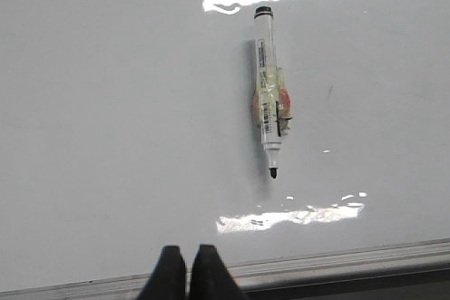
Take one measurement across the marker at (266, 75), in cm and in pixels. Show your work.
Physical span ≈ 13.5 cm
Edges: (264, 6), (271, 176)
Span in pixels = √((271 − 264)² + (176 − 6)²) = 170 px
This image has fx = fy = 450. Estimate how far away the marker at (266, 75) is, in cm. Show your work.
Depth = focal length × physical span / span in pixels = 450 × 13.5 / 170 = 35.7 cm
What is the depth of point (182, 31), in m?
0.383
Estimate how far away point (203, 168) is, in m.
0.351
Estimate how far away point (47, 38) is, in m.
0.383
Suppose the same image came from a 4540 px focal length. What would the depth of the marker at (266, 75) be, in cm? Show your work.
Depth = focal length × physical span / span in pixels = 4540 × 13.5 / 170 = 360.5 cm
